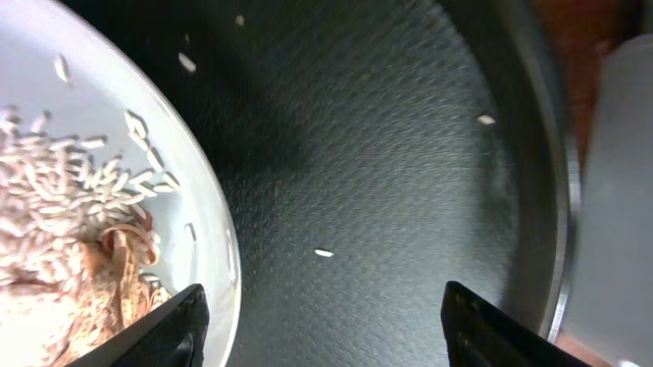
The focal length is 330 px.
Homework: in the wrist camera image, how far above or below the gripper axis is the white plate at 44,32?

70 mm up relative to the gripper axis.

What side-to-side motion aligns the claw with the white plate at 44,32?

79 mm to the left, roughly.

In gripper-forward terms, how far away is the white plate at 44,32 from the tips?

I'd say 32 mm.

